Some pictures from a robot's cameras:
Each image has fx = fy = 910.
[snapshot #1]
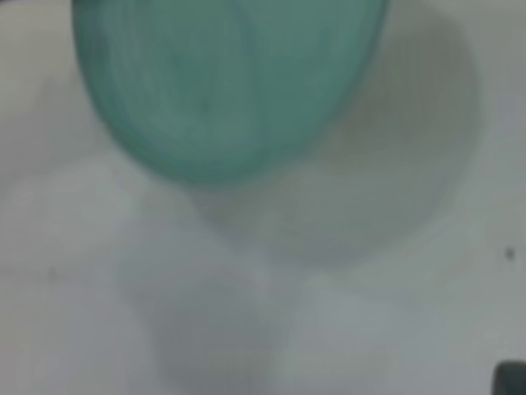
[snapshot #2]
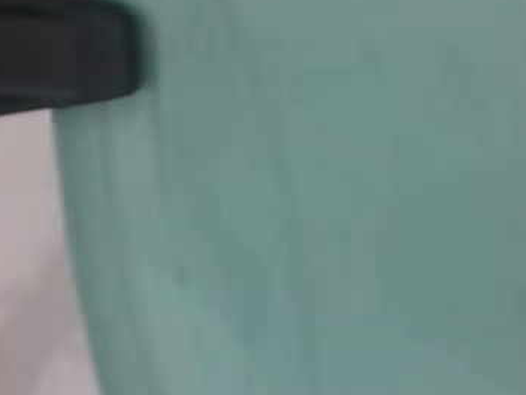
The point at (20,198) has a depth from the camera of 58.9 centimetres.
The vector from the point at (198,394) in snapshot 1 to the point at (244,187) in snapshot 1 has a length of 13.0 centimetres.
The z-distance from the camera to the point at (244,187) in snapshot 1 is 56.2 centimetres.
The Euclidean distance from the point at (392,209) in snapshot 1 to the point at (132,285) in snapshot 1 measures 16.9 centimetres.
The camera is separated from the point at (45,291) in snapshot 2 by 54.1 centimetres.
